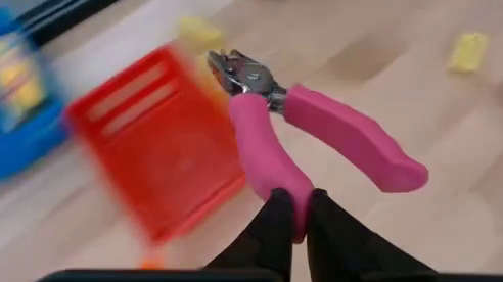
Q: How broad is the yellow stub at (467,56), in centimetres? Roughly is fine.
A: Maybe 3 cm.
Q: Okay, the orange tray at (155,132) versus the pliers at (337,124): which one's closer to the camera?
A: The pliers is closer.
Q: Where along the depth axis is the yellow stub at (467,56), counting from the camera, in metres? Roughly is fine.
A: The depth is 0.36 m.
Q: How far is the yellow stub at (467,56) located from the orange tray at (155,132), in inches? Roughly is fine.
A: Approximately 14 in.
